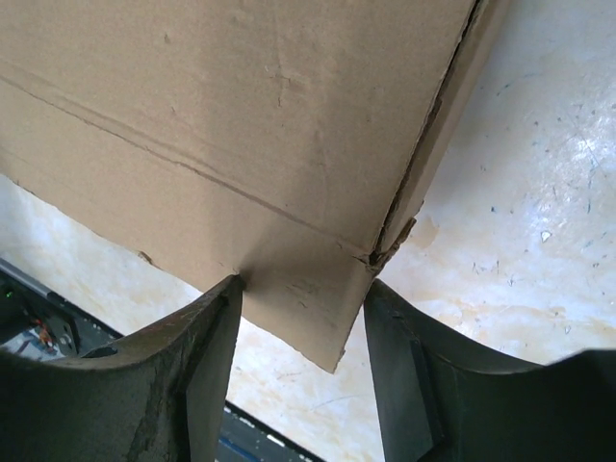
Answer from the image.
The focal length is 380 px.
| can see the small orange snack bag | False. |
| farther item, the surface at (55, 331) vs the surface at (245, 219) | The surface at (55, 331). |
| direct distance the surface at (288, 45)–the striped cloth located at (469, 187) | No striped cloth in view. |
